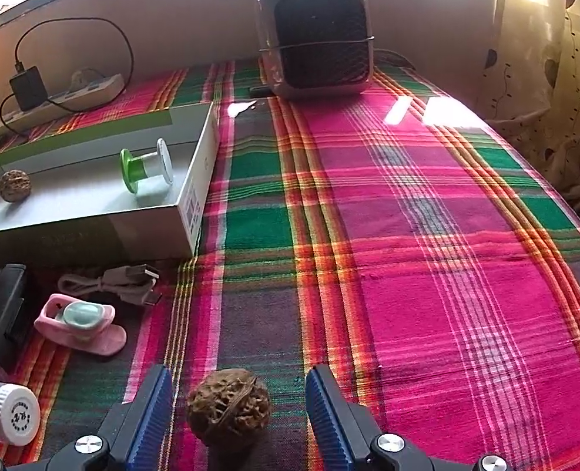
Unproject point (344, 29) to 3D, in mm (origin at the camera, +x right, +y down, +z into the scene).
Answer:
(61, -208, 319)

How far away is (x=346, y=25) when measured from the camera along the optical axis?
318 mm

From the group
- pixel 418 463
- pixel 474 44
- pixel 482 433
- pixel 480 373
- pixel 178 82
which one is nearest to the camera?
pixel 418 463

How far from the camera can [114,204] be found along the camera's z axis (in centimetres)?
23.6

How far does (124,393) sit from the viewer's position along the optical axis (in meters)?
0.130

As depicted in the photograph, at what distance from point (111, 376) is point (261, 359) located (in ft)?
0.222

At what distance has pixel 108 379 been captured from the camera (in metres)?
0.135

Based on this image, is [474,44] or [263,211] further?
[474,44]

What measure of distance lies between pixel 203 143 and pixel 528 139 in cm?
62.5

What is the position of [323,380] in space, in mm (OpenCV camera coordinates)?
(11, 43, 103)

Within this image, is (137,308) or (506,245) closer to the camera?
(137,308)

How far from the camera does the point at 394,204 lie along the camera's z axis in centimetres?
22.1

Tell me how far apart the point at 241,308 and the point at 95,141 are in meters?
0.229

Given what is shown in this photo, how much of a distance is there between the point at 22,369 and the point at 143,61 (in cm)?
55.0

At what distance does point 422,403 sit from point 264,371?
66 millimetres

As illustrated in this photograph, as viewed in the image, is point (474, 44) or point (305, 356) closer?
point (305, 356)

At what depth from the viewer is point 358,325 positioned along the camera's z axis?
0.154 meters

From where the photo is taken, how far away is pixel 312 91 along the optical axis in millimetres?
354

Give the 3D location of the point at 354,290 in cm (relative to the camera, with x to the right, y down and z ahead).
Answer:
(3.1, 2.6, 16.9)

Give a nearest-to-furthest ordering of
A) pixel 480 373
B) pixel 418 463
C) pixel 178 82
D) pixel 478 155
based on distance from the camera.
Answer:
pixel 418 463, pixel 480 373, pixel 478 155, pixel 178 82

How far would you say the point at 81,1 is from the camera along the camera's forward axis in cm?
43.8

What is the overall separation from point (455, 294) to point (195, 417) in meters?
0.132

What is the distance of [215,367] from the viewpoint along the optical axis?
0.141m
